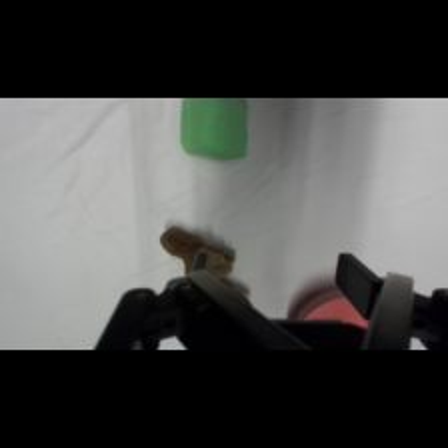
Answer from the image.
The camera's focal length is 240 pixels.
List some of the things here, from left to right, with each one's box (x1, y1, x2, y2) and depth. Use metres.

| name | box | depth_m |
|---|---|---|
| brown toy | [160, 228, 236, 280] | 0.392 |
| green block | [182, 98, 248, 160] | 0.340 |

